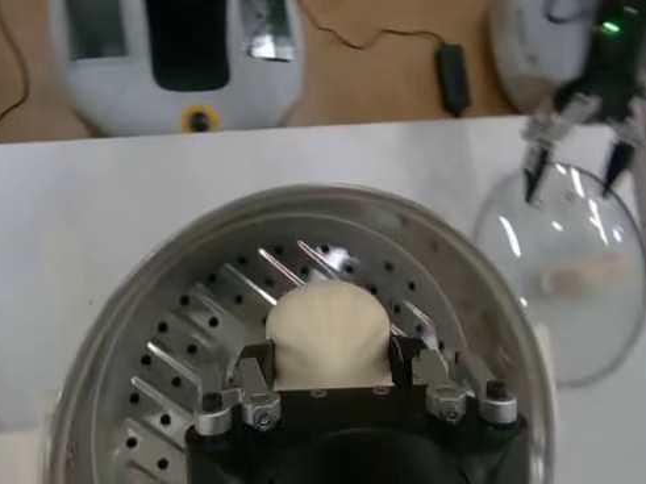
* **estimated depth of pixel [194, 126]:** 92cm
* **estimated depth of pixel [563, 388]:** 54cm
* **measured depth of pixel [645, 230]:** 97cm
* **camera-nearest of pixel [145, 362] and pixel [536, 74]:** pixel [145, 362]
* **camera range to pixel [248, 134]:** 46cm
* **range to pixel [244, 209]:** 25cm
